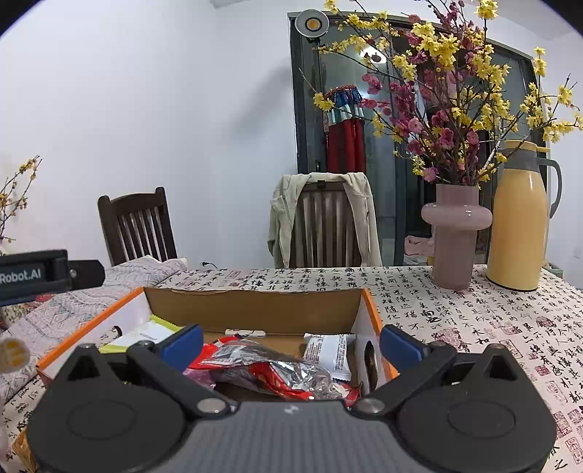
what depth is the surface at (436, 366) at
2.8 inches
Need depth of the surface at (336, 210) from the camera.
51.7 inches
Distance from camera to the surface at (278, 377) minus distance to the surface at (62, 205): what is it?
-15.6 inches
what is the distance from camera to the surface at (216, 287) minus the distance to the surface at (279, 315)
7.6 inches
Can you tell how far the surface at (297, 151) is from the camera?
72.1 inches
